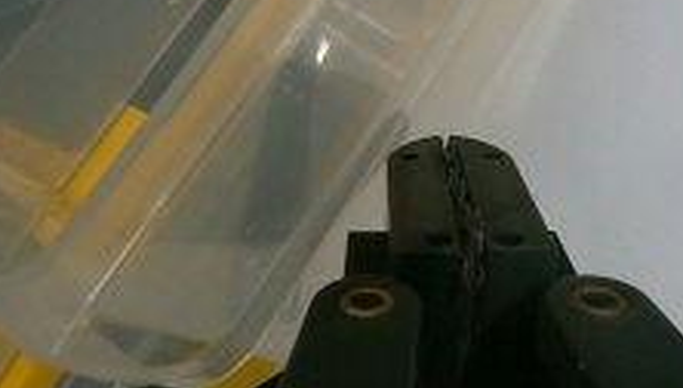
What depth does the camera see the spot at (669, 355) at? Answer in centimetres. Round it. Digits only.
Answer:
6
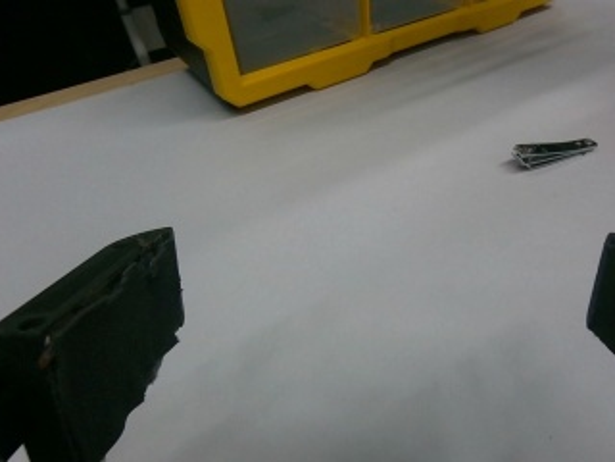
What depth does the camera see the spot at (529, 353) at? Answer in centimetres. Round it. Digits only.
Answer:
15
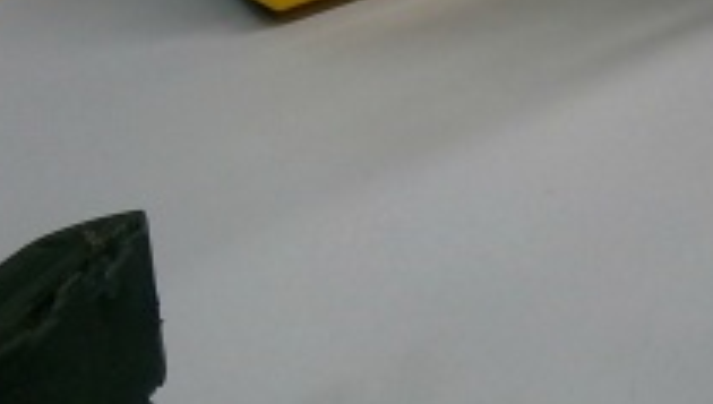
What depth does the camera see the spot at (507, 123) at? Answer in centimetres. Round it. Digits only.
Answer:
26
